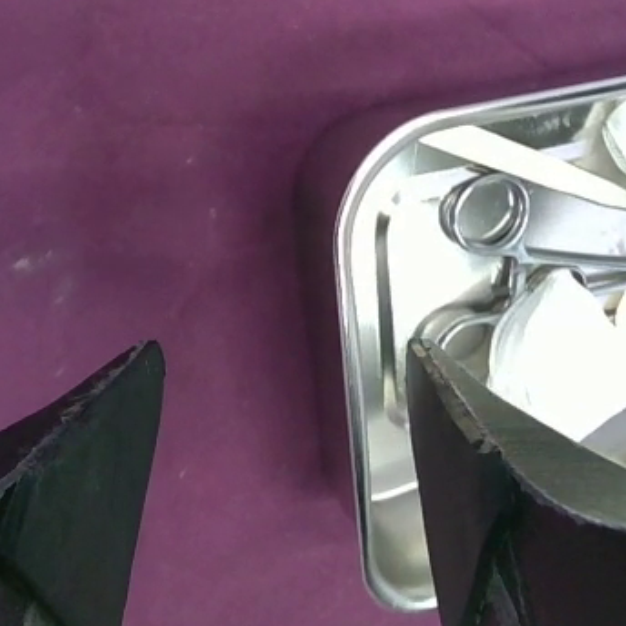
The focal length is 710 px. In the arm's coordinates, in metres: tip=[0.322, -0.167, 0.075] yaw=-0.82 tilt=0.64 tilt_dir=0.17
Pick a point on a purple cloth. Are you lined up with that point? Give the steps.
Purple cloth: pixel (51, 31)
Spot straight below the gripper: (212, 256)
Offset right in the picture ≈ -0.038 m
Offset up in the picture ≈ 0.062 m
Picture right, in the arm's axes = (cos(yaw), sin(yaw)) = (cos(-0.82), sin(-0.82)) = (0.682, -0.731)
Picture up, in the arm's axes = (-sin(yaw), cos(yaw)) = (0.731, 0.682)
Move = offset right × picture right + offset up × picture up = -0.038 × (0.682, -0.731) + 0.062 × (0.731, 0.682) = (0.019, 0.070) m
New position = tip + move = (0.322, -0.167) + (0.019, 0.070) = (0.341, -0.097) m
Distance to move = √(0.019² + 0.070²) = 0.073 m
Lined up (within 0.02 m)? 0.073 ≥ 0.02, so no
